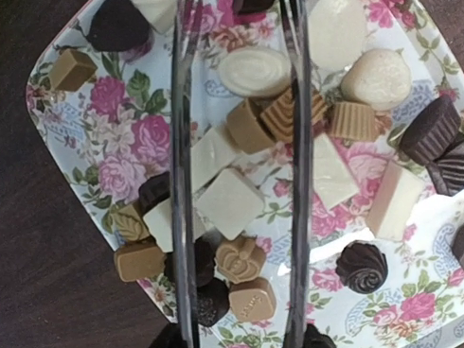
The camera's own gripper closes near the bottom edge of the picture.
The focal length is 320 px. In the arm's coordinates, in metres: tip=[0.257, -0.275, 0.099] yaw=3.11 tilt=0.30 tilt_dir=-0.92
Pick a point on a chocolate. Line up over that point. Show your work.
Chocolate: at (230, 202)
Spot straight below the gripper: (268, 240)
Gap right in the image ≈ -0.018 m
Gap up in the image ≈ 0.025 m
Image right, in the arm's axes = (cos(yaw), sin(yaw)) = (cos(3.11), sin(3.11)) = (-1.000, 0.032)
Image up, in the arm's axes = (-sin(yaw), cos(yaw)) = (-0.032, -1.000)
Move = gap right * image right + gap up * image up = -0.018 * (-1.000, 0.032) + 0.025 * (-0.032, -1.000) = (0.017, -0.026) m
Goal = tip + move = (0.257, -0.275) + (0.017, -0.026) = (0.274, -0.301) m
Distance to move = sqrt(0.017^2 + (-0.026)^2) = 0.031 m
Lined up already (within 0.02 m)? 0.031 >= 0.02, so no
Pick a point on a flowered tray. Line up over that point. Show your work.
Flowered tray: at (119, 169)
Spot straight below the gripper: (268, 240)
Gap right in the image ≈ -0.090 m
Gap up in the image ≈ 0.036 m
Image right, in the arm's axes = (cos(yaw), sin(yaw)) = (cos(3.11), sin(3.11)) = (-1.000, 0.032)
Image up, in the arm's axes = (-sin(yaw), cos(yaw)) = (-0.032, -1.000)
Move = gap right * image right + gap up * image up = -0.090 * (-1.000, 0.032) + 0.036 * (-0.032, -1.000) = (0.089, -0.039) m
Goal = tip + move = (0.257, -0.275) + (0.089, -0.039) = (0.346, -0.314) m
Distance to move = sqrt(0.089^2 + (-0.039)^2) = 0.097 m
Lined up already (within 0.02 m)? 0.097 >= 0.02, so no
